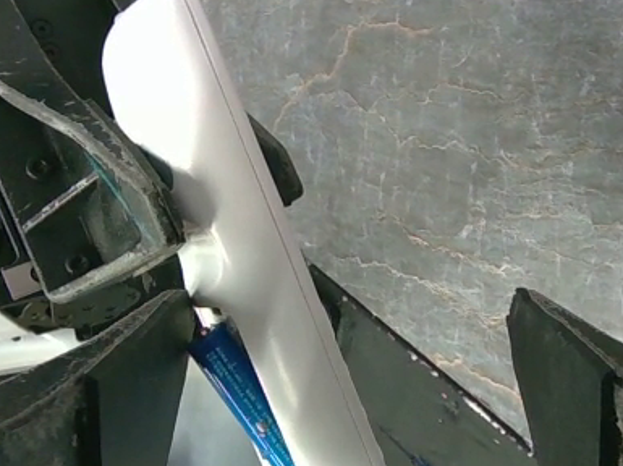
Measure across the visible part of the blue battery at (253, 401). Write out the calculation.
Physical size ≈ 3.6 cm
Endpoints: (206, 332), (293, 461)
Size in the image = √((293 - 206)² + (461 - 332)²) = 156 px
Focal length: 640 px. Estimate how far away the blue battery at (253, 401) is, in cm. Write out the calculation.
Depth = focal length · physical size / size in the image = 640 · 3.6 / 156 = 14.8 cm
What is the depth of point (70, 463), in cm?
8.6
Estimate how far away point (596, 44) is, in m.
0.29
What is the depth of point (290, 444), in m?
0.14
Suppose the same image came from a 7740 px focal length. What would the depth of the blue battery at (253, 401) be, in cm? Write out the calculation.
Depth = focal length · physical size / size in the image = 7740 · 3.6 / 156 = 178.6 cm
